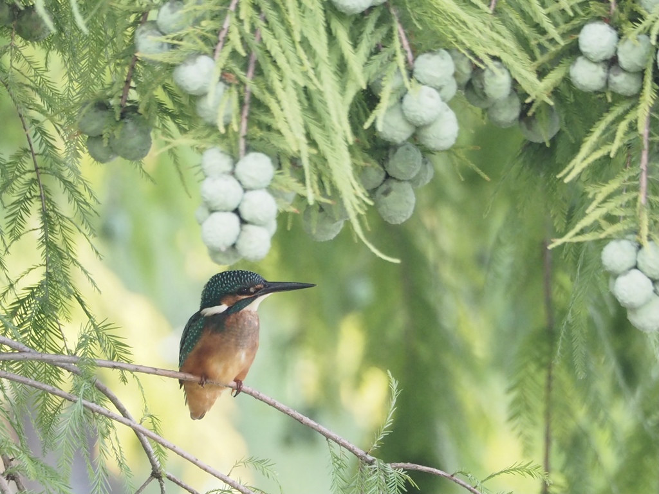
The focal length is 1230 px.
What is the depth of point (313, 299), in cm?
115.9
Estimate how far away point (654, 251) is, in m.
0.566
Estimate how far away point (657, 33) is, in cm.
58.4
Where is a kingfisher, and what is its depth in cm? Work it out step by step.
Position in the image: (223, 334)
Opposite edges: (190, 416), (253, 273)
Size in pixels = sqrt((253 - 190)^2 + (416 - 273)^2) = 156 px
Actual size: about 11.6 cm
Distance = focal length * actual size / size in pixels = 1230 * 11.6 / 156 = 91.5 cm
